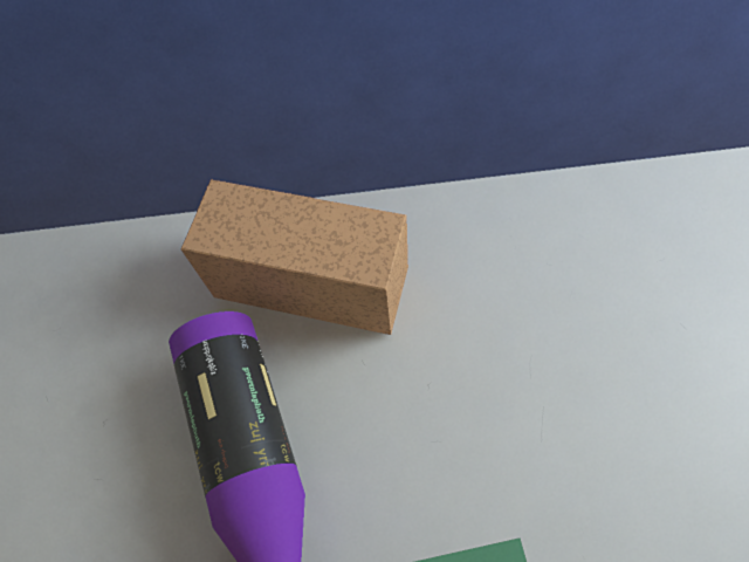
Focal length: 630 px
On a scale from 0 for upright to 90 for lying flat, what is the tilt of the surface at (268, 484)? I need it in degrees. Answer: 62
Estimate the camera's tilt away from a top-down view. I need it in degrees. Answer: 26
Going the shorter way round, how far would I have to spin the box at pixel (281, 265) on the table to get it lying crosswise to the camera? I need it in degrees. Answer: 14
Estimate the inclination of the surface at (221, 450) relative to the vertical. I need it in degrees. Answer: 76
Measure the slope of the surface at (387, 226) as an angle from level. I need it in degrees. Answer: 0
